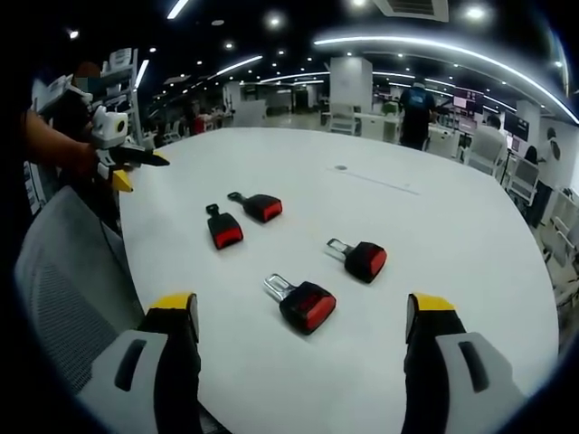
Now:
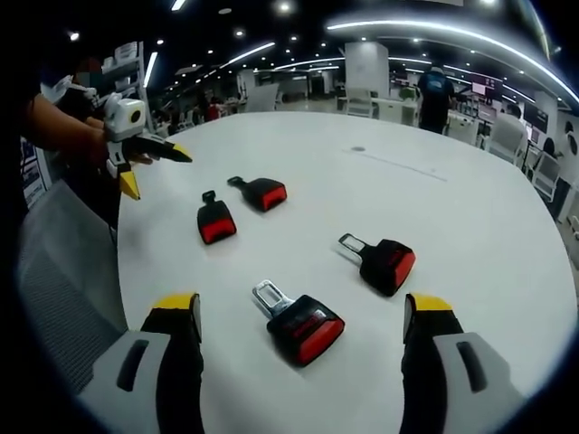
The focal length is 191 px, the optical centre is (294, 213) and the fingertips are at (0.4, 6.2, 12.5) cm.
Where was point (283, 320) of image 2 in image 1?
[290, 300]
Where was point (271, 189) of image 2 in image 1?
[270, 204]
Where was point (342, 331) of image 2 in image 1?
[335, 305]
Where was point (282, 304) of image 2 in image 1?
[289, 289]
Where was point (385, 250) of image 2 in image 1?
[363, 250]
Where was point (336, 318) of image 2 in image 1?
[330, 296]
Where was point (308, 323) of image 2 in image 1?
[310, 300]
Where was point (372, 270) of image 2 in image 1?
[354, 265]
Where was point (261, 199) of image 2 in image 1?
[261, 212]
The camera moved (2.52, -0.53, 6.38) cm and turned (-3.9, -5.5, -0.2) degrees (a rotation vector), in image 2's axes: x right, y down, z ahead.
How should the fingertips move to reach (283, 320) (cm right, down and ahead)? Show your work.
In image 1: (290, 300)
Lens distortion: too large to triangulate
Depth ≈ 13.7 cm
Right of the camera ≈ -0.9 cm
Down from the camera ≈ 8.6 cm
Offset = (right, down, depth) − fingertips = (-0.9, 8.6, 13.7) − (0.4, 6.2, 12.5) = (-1.3, 2.4, 1.2) cm
Is that point where the fingertips would close? no
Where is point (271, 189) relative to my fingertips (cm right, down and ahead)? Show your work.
In image 1: (270, 204)
Lens distortion: small
Corrected for the turn = (270, 204) rotated by (3.9, 5.5, 0.2) degrees = (288, 191)
Disparity in x = 288 − 271 = 17 px
Pixels from centre = 288 − 294 = -6 px
Depth = (focal length × move right − pixels from centre × move ahead) ÷ disparity = (191 × 2.52 − (-6) × 6.38) ÷ 17 = (481.32 − (-38.28)) ÷ 17 = 519.6 ÷ 17 = 30.6 cm
Right of the camera ≈ -3.7 cm
Down from the camera ≈ -4.0 cm
Offset = (right, down, depth) − fingertips = (-3.7, -4.0, 30.6) − (0.4, 6.2, 12.5) = (-4.1, -10.2, 18.1) cm
Is that point where the fingertips would close? no
